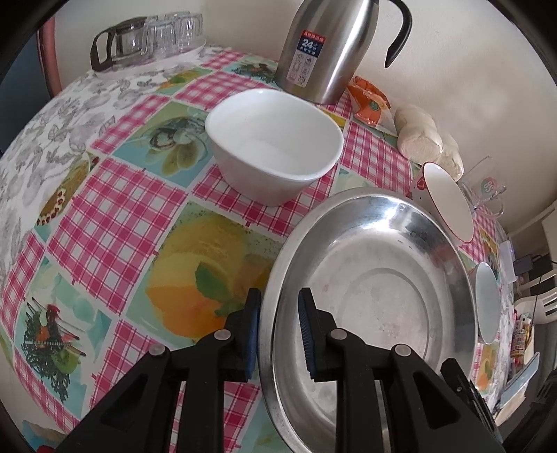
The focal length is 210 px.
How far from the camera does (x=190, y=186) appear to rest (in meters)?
0.185

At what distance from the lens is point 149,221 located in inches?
6.41

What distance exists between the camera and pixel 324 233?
153 millimetres

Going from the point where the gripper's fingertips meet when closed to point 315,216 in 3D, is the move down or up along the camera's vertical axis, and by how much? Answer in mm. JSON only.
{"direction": "up", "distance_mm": 49}

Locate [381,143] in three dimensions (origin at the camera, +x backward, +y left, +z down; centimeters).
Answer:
(-29.7, -17.1, -15.9)

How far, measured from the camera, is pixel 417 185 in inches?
7.92

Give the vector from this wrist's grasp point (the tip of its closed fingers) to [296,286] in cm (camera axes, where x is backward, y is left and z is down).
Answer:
(-1.3, -1.3, -0.3)

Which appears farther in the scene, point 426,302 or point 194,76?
point 194,76

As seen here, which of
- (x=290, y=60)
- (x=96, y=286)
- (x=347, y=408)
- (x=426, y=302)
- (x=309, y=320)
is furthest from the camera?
(x=290, y=60)

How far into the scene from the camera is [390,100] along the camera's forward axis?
36.4 cm

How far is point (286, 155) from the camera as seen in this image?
8.87 inches

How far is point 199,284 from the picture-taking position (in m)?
0.156

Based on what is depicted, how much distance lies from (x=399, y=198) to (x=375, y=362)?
0.149m

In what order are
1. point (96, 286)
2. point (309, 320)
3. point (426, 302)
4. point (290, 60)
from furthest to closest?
point (290, 60)
point (426, 302)
point (96, 286)
point (309, 320)

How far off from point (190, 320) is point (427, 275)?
0.226 m

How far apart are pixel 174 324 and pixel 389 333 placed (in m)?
0.174

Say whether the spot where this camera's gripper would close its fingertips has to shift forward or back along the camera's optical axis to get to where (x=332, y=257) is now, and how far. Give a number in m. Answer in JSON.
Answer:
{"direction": "forward", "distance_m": 0.033}

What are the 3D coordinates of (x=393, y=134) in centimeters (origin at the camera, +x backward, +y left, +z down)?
(-29.9, -20.1, -18.2)

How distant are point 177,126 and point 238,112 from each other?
9.1 centimetres

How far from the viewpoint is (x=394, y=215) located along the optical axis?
0.578 ft

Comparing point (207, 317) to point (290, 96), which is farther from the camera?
point (290, 96)

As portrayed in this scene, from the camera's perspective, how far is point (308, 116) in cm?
18.6

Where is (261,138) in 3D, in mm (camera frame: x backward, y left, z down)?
(-220, 18, -112)

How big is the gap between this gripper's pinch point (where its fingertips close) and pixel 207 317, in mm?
61

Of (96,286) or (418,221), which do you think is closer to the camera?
(96,286)

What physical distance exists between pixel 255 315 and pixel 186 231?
0.353ft

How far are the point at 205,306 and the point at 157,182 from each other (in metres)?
0.125
